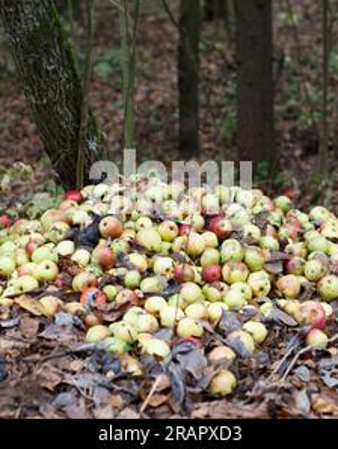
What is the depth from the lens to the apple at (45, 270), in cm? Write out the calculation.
Edges: (33, 270), (58, 270)
Physical size across the line of sight ≈ 13.7 cm
Size in the image = 58 - 33 = 25 px
Focal length ≈ 720 px
Depth = focal length × physical size / size in the image = 720 × 13.7 / 25 = 394.6 cm
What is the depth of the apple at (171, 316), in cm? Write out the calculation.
Edges: (158, 316), (184, 316)
Physical size across the line of sight ≈ 12.7 cm
Size in the image = 184 - 158 = 26 px
Depth = focal length × physical size / size in the image = 720 × 12.7 / 26 = 351.7 cm
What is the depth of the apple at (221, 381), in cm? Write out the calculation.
Edges: (209, 384), (236, 384)
Physical size across the line of sight ≈ 11.9 cm
Size in the image = 236 - 209 = 27 px
Depth = focal length × physical size / size in the image = 720 × 11.9 / 27 = 317.3 cm
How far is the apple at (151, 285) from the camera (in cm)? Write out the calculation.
Edges: (139, 285), (164, 285)
Physical size across the line of sight ≈ 12.9 cm
Size in the image = 164 - 139 = 25 px
Depth = focal length × physical size / size in the image = 720 × 12.9 / 25 = 371.5 cm
